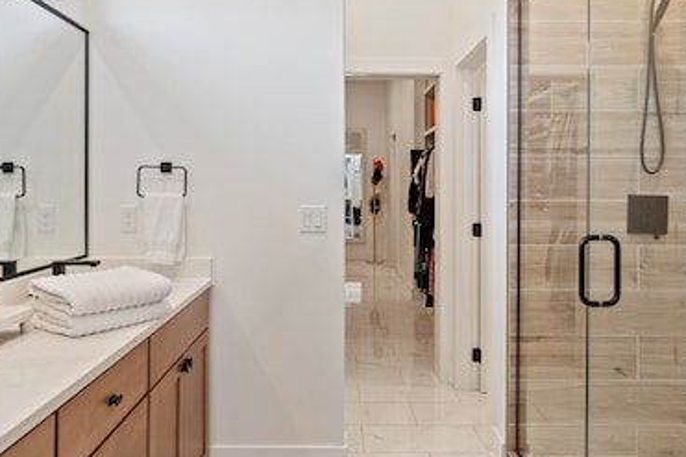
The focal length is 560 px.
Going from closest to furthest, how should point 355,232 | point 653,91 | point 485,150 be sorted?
point 653,91 < point 485,150 < point 355,232

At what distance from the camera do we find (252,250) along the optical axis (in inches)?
98.4

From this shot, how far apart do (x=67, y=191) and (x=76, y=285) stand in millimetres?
805

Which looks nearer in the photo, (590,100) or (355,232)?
(590,100)

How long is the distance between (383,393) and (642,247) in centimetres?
190

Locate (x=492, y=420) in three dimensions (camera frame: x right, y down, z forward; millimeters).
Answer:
(717, 905, 2802)

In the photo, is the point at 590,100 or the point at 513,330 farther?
the point at 513,330

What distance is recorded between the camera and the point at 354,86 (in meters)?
8.30

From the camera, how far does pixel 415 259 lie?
6014mm

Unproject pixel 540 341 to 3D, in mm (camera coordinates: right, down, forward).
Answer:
(851, 474, 2477)

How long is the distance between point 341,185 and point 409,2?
66.4 inches

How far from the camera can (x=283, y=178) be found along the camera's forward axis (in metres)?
2.47

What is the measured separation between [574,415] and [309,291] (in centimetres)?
117

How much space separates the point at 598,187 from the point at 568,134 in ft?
0.83

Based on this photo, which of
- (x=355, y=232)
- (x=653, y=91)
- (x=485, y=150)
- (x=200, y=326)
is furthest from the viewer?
(x=355, y=232)

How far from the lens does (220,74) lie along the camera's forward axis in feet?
7.92

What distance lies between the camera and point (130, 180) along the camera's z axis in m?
2.45

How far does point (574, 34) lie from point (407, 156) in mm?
4674

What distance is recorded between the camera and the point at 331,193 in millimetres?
2477

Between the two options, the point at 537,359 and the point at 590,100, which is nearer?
the point at 590,100

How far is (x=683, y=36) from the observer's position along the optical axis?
6.33 ft

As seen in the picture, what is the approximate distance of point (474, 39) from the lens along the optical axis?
2.94 m

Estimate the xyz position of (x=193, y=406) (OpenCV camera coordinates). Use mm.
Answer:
(-584, 680, 2271)
